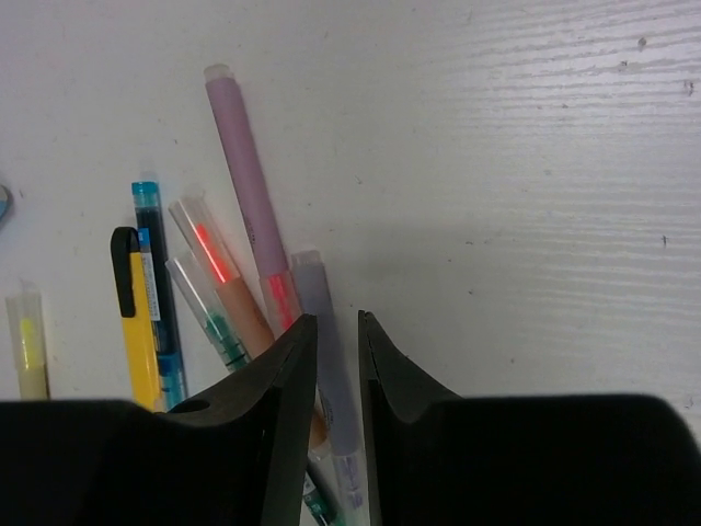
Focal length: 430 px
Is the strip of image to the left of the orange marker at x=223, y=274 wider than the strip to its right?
no
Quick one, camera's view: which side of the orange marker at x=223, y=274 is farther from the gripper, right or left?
left
